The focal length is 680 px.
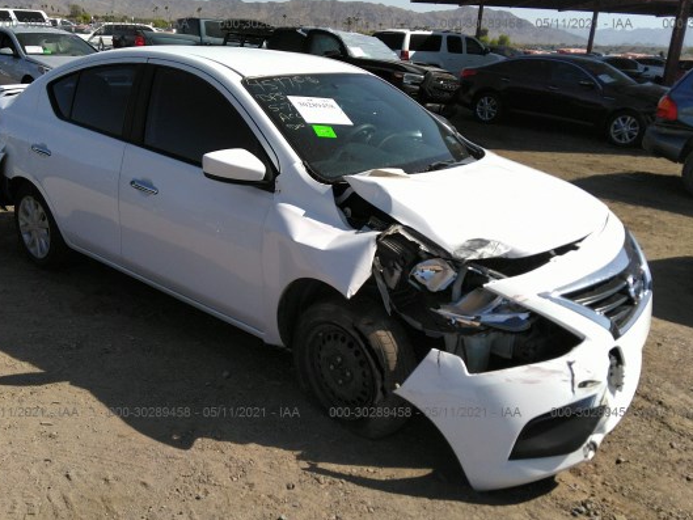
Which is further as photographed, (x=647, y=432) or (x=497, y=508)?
(x=647, y=432)

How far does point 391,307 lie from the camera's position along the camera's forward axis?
3043mm

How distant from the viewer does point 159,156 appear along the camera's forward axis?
397 centimetres

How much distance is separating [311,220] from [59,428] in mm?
1619

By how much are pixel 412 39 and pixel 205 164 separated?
17.8 m

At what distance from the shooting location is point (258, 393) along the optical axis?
3701 millimetres

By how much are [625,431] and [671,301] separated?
2.18m

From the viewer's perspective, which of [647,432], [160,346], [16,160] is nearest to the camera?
[647,432]

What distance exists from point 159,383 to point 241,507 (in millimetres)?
1154

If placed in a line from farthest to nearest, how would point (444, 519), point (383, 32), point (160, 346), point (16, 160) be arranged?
point (383, 32) > point (16, 160) > point (160, 346) > point (444, 519)

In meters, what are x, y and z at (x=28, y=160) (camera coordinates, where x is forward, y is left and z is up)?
(4.87, 2.34, 0.73)

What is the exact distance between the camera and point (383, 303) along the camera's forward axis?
3.10m

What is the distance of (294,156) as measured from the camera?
3440mm

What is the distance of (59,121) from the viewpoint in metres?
4.72

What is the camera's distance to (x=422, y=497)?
2.94 m

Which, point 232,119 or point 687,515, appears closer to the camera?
point 687,515

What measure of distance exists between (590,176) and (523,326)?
7944 mm

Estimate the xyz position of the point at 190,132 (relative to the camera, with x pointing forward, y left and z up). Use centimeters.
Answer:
(388, 90, 74)

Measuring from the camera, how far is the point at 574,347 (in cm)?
277

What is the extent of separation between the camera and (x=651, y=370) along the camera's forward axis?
162 inches

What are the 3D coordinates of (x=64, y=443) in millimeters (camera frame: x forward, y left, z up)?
(3209, 1352, -880)

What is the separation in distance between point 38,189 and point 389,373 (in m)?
3.21
